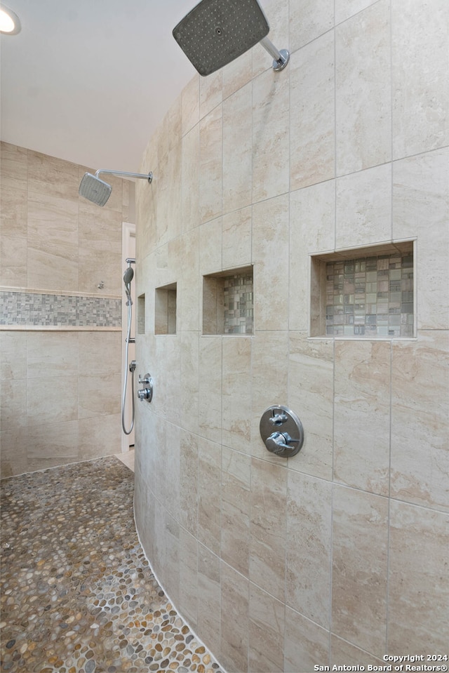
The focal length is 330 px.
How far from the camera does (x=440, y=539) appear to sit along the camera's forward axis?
701 millimetres

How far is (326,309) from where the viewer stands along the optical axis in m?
0.96

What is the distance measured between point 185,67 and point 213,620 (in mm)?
2598

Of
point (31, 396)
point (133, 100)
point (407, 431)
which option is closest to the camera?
point (407, 431)

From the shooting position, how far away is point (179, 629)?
133 centimetres

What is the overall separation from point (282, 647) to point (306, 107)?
5.05 ft

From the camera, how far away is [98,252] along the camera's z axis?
301 centimetres

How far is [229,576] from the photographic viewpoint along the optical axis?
1134 millimetres

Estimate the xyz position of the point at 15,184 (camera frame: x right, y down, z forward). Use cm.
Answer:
(-164, -120, 260)

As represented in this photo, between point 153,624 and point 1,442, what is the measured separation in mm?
1978

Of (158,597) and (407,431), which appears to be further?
(158,597)

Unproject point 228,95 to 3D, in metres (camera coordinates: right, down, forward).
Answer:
(0.01, -0.83, 1.14)

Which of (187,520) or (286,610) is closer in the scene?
(286,610)

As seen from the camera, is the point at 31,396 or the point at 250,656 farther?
the point at 31,396

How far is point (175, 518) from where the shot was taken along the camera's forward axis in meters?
1.42

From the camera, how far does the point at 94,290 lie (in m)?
3.00

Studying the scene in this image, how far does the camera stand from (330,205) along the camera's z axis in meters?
0.85

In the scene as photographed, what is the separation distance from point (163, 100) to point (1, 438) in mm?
2732

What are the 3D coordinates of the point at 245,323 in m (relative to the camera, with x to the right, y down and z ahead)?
(0.08, -0.05, 1.22)

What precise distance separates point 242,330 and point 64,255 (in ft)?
7.41

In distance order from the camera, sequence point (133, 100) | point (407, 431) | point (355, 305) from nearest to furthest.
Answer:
1. point (407, 431)
2. point (355, 305)
3. point (133, 100)

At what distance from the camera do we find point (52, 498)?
2.33m

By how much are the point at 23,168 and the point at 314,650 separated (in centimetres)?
334
